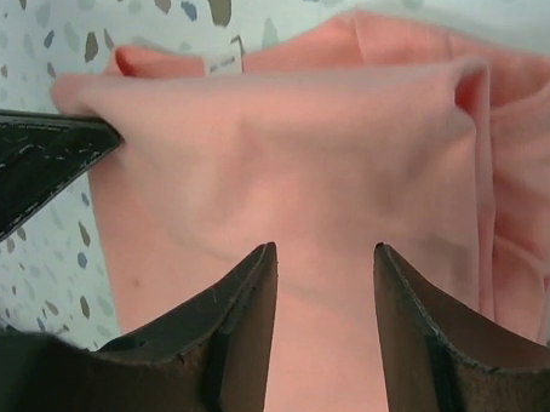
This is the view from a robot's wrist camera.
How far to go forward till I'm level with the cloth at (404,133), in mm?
25 mm
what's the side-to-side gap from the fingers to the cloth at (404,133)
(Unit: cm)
2.4 cm to the right
